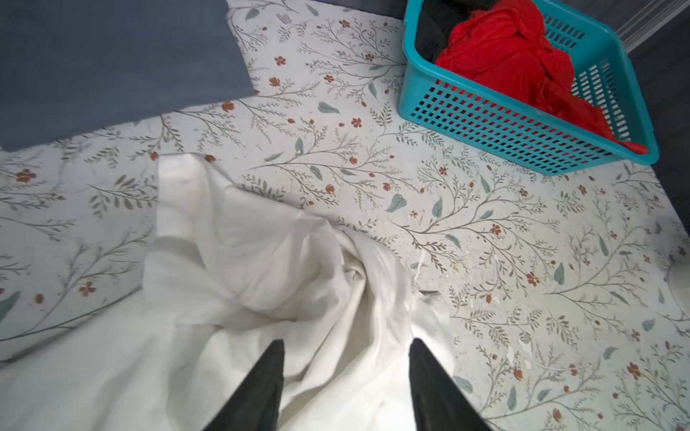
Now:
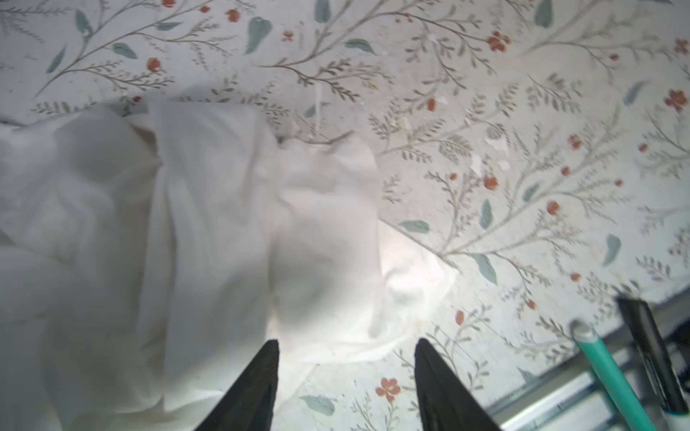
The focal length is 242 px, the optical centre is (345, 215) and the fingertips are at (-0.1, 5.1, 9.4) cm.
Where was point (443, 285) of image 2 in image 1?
out of view
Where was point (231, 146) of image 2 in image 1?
[391, 281]
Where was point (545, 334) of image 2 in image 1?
out of view
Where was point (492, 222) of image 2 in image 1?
[515, 406]
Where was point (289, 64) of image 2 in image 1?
[410, 230]
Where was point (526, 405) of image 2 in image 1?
out of view
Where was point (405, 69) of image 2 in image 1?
[476, 268]
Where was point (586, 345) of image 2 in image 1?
out of view
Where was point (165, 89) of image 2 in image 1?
[331, 207]
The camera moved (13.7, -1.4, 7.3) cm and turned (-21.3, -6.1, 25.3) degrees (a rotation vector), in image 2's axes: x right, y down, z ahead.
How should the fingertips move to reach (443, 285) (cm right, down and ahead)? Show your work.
Match in image 1: out of view, so can't triangulate
Depth by eye ≈ 19.8 cm
Right of the camera ≈ 8.0 cm
Down from the camera ≈ 5.3 cm
Offset = (right, down, depth) - fingertips = (8.0, 5.3, 19.8) - (-0.1, 5.1, 9.4) = (8.1, 0.2, 10.4) cm
Would closing now pinch that exact spot? no
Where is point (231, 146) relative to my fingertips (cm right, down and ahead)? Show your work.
Match in image 1: (391, 281)
Lens distortion: small
Corrected for the turn = (391, 281) rotated by (21.3, 6.1, -25.3) degrees = (422, 161)
Disparity in x = 422 - 231 = 191 px
Pixels from centre = 422 - 345 = 77 px
Depth = (focal length · move right - pixels from centre · move ahead) / disparity = (242 · 13.7 - 77 · 7.3) / 191 = (3315.4 - 562.1) / 191 = 2753.3 / 191 = 14.4 cm
Right of the camera ≈ -6.8 cm
Down from the camera ≈ -3.9 cm
Offset = (right, down, depth) - fingertips = (-6.8, -3.9, 14.4) - (-0.1, 5.1, 9.4) = (-6.7, -9.0, 5.0) cm
Would closing now pinch that exact spot? no
